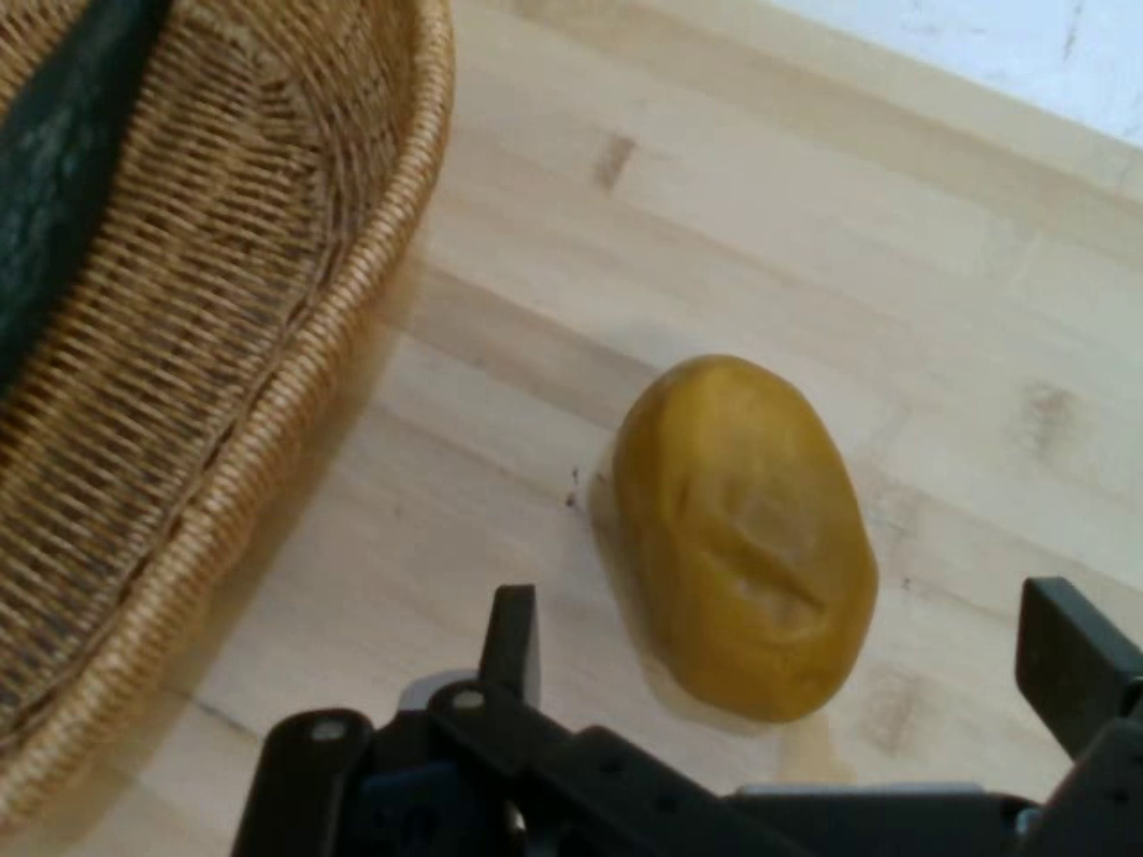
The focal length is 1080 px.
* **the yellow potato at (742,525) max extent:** 89 millimetres
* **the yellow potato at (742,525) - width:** 56 millimetres
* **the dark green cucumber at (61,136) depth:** 309 millimetres
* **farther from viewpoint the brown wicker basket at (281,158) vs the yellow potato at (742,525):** The brown wicker basket
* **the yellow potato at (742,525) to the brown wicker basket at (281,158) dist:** 192 millimetres
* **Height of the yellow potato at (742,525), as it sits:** 51 millimetres
